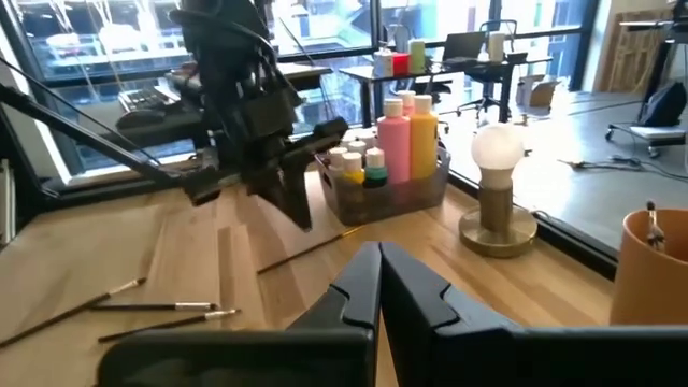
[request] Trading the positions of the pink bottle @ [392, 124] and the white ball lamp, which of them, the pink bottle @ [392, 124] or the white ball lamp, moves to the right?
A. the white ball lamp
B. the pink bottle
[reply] B
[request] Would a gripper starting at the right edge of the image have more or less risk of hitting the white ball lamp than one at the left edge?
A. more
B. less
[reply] A
